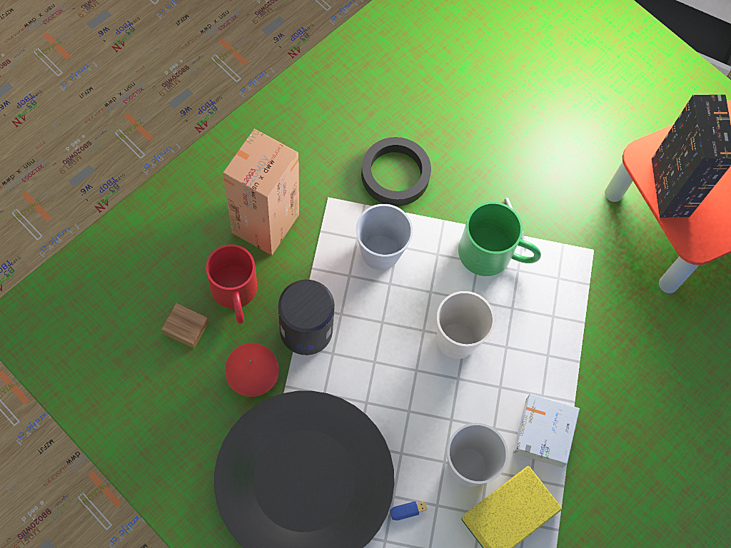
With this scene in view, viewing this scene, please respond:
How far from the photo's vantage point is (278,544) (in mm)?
1419

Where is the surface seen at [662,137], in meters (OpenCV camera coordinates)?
(0.414, -0.191, 1.529)

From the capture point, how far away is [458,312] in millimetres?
1517

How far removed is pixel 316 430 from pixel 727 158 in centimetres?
63.5

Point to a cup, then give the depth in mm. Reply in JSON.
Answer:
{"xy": [476, 454], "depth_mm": 1481}

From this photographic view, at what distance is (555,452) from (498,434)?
108mm

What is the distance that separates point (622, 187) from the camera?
1.589 metres

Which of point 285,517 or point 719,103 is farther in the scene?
point 285,517

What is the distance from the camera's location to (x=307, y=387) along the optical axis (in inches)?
59.34

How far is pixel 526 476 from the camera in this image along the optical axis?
1441mm

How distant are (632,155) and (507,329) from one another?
0.296 meters

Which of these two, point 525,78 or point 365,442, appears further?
point 525,78

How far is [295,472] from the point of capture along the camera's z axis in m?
1.460

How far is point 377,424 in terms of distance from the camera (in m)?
1.493

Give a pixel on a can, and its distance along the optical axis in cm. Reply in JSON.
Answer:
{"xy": [306, 317], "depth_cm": 142.8}

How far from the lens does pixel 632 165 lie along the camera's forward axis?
151.1cm

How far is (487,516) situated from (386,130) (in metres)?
0.596

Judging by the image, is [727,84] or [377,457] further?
[727,84]

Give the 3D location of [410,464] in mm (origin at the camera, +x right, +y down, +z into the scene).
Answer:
(61, 256, 1476)
